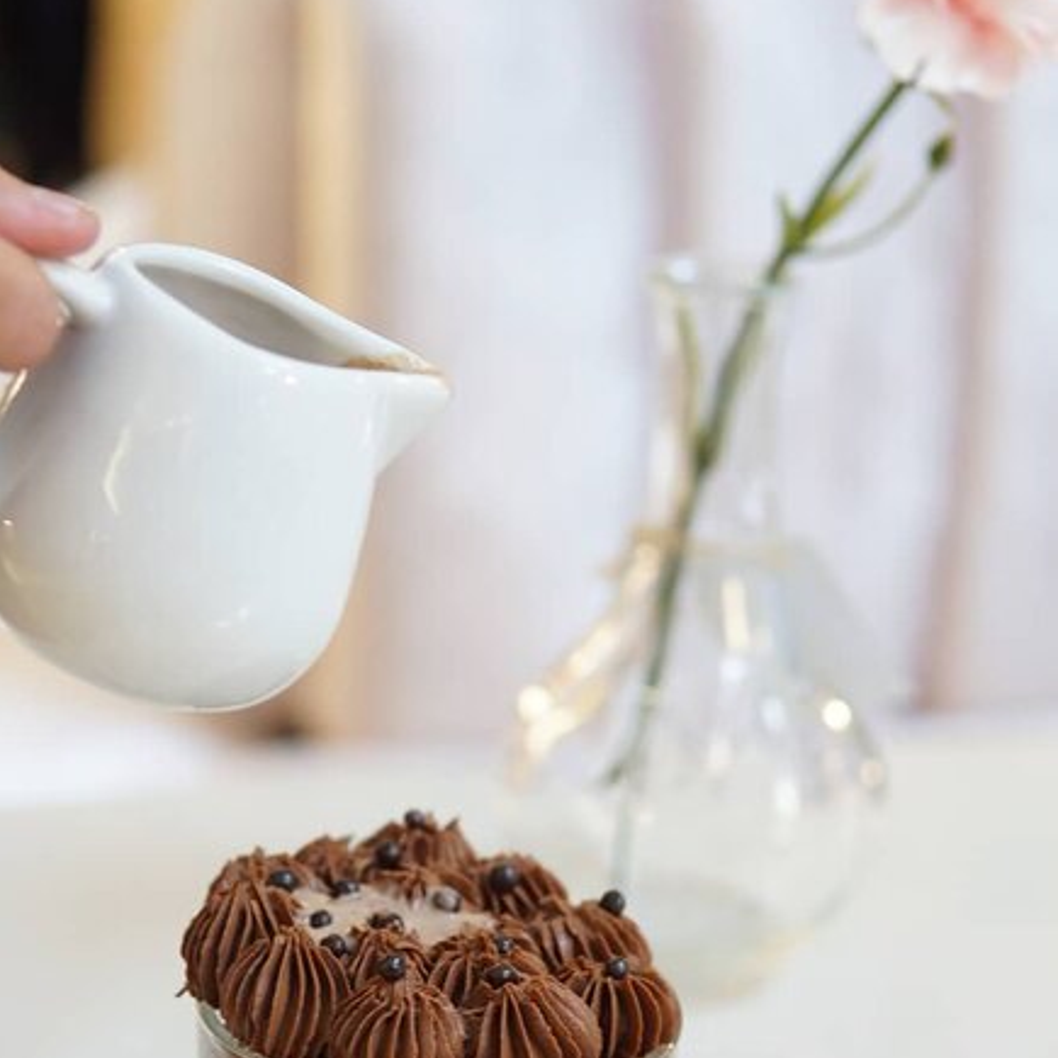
Q: Find the depth of the clear glass vase.
A) 56.4 inches
B) 30.4 inches
A: B
Q: What is the distance between the camera and the white ceramic pitcher?
A) 13.5 inches
B) 21.9 inches
A: B
Q: Camera-to-green flower stem range?
A) 29.6 inches
B) 48.3 inches
A: A
Q: Please determine how far apart the white ceramic pitcher at (186, 475) and the green flower stem at (723, 417) are.
A) 5.0 inches
B) 8.7 inches
A: B
Q: depth from camera for the surface at (215, 1037)
A) 22.4 inches
B) 44.9 inches
A: A
Q: Could you work out the distance between the chocolate cream swirl at (397, 1042) and the surface at (215, 1037)?
A) 1.5 inches
B) 0.9 inches
A: A
Q: Compute the norm of the vector from the chocolate dessert at (426, 1049) to the surface at (234, 288).
A) 5.1 inches
B) 14.4 inches
C) 8.6 inches
A: A
Q: Which is at less depth: the chocolate dessert at (426, 1049) or the surface at (71, 859)?
A) the surface at (71, 859)
B) the chocolate dessert at (426, 1049)
A: B
